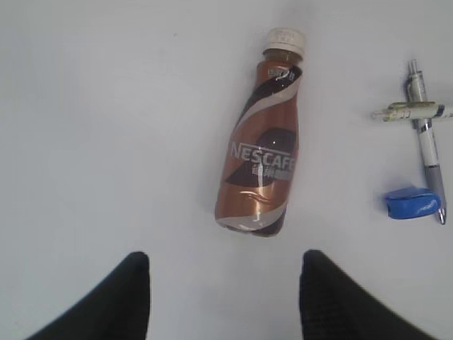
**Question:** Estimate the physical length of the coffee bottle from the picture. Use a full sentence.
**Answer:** Measured end to end, the coffee bottle is approximately 16.3 cm.

